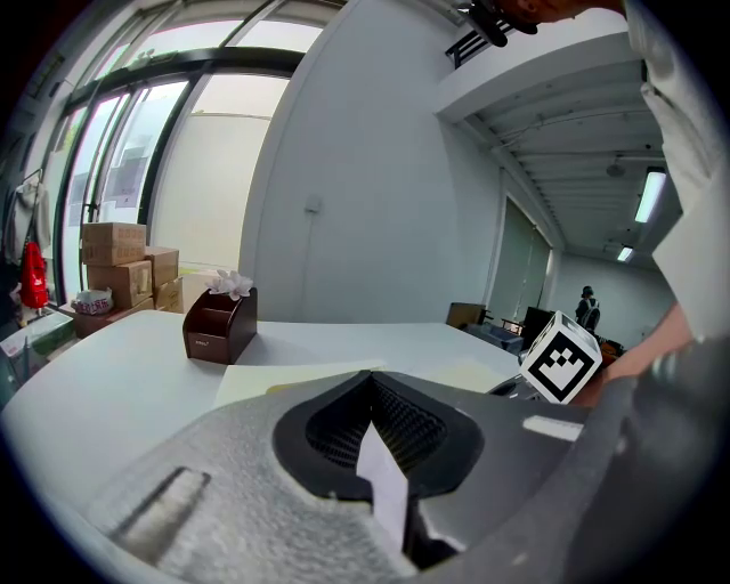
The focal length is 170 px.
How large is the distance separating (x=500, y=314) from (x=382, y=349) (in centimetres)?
276.0

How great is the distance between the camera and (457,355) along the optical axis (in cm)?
45.4

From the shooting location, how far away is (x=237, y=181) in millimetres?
941

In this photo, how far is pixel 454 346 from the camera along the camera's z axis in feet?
1.701

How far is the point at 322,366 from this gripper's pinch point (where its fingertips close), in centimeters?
15.9

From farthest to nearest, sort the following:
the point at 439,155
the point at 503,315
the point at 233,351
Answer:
the point at 503,315 > the point at 439,155 > the point at 233,351

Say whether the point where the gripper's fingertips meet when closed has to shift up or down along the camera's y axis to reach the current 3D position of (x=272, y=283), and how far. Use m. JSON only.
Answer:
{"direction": "up", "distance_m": 0.085}

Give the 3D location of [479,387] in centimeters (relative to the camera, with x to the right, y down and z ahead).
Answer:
(24.0, 21.2, 30.4)

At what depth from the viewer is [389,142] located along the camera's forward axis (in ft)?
3.238

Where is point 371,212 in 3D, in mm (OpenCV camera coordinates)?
(22, -493, 1059)

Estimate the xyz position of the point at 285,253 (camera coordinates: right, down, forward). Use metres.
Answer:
(-0.469, -0.201, 0.920)

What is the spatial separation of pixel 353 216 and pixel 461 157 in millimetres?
1245

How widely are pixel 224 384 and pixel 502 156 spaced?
2.651 metres

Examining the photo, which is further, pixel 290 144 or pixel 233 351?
pixel 290 144

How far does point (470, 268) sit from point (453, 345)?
1.325m

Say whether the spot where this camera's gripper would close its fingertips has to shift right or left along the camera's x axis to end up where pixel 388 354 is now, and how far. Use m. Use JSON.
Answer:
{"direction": "right", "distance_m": 0.045}

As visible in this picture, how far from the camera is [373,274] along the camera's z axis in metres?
1.159

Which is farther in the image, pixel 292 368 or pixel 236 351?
pixel 236 351

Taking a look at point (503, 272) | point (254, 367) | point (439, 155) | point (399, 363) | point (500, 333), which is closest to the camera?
point (254, 367)

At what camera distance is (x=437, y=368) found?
37.4 cm

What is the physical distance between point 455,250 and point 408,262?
1.740ft

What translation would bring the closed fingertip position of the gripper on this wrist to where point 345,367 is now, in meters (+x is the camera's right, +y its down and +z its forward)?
(-0.042, 0.063, 0.130)

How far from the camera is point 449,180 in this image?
1.249m

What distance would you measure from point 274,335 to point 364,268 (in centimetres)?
79.6

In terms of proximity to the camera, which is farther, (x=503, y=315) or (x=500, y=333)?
(x=503, y=315)

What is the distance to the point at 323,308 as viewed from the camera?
1.076 metres

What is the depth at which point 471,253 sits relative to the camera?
5.000 ft
